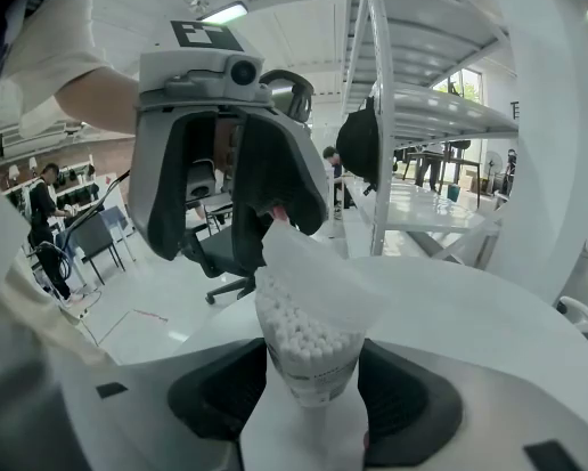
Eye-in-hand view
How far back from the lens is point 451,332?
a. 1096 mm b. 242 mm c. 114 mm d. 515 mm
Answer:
c
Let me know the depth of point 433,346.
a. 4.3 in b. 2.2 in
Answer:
a
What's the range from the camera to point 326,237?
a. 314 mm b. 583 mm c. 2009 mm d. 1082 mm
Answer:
c
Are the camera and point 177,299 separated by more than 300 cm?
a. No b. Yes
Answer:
a
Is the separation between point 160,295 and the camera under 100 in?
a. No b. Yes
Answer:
b
